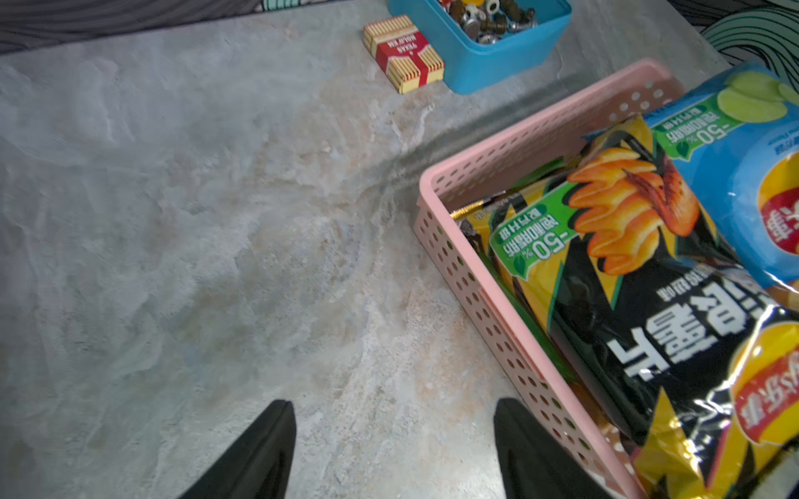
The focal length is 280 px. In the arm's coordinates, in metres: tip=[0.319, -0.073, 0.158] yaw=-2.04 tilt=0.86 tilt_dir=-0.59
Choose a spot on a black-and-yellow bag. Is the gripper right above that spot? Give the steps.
Black-and-yellow bag: pixel (648, 303)
Where the gripper would land: (370, 389)
Error right in the picture ≈ 0.161 m
Error up in the picture ≈ 0.048 m
Picture right, in the arm's axes = (cos(yaw), sin(yaw)) = (cos(-2.04), sin(-2.04)) = (-0.452, -0.892)
Picture up, in the arm's axes = (-sin(yaw), cos(yaw)) = (0.892, -0.452)
Move = error right × picture right + error up × picture up = 0.161 × (-0.452, -0.892) + 0.048 × (0.892, -0.452) = (-0.030, -0.165) m
Goal = tip + move = (0.319, -0.073) + (-0.030, -0.165) = (0.289, -0.238) m
Length of the move = √((-0.030)² + (-0.165)²) = 0.168 m
Lined up (within 0.02 m)? 0.168 ≥ 0.02, so no
